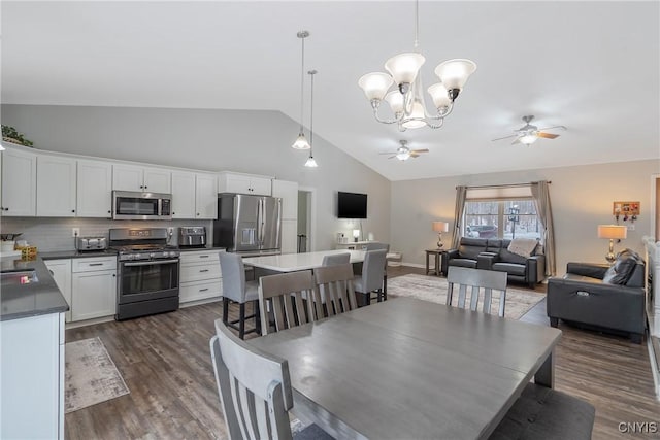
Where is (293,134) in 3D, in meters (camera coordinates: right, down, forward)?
(-0.77, -1.81, 6.65)

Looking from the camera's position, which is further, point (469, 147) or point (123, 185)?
point (469, 147)

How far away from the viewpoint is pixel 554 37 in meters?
3.22

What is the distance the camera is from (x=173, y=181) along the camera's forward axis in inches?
186

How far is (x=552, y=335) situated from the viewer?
1.60 meters

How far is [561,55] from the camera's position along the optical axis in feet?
11.3

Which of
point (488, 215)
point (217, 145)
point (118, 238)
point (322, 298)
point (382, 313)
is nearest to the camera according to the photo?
point (382, 313)

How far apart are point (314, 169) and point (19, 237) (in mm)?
4980

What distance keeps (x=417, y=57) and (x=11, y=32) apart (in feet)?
9.72

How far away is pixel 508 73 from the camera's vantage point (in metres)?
3.92

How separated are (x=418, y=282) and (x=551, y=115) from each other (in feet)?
12.2

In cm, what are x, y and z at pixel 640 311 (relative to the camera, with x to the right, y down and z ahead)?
(332, 98, 335)

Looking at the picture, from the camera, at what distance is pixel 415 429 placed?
2.81 ft

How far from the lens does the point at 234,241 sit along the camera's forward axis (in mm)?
4953

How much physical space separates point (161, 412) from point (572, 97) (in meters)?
5.69

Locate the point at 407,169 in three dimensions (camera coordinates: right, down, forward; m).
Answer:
(2.07, -1.34, 8.35)

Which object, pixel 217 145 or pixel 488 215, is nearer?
pixel 217 145

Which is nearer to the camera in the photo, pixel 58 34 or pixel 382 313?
pixel 382 313

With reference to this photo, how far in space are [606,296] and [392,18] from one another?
3.77 m

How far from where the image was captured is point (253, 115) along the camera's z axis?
6.00 metres

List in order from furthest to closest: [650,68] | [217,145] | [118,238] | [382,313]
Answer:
[217,145], [118,238], [650,68], [382,313]

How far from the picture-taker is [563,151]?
5.98m

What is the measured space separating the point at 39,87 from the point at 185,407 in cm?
367
